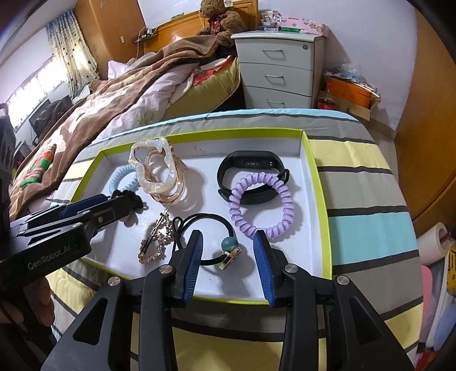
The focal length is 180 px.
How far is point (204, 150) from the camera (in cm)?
19.5
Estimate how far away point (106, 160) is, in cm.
22.1
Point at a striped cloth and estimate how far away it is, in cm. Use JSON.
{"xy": [371, 229], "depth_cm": 11.7}
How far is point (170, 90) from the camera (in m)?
0.594
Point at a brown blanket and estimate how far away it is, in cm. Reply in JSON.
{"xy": [87, 118], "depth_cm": 54.7}
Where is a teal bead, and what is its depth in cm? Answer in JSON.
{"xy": [230, 244], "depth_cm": 12.4}
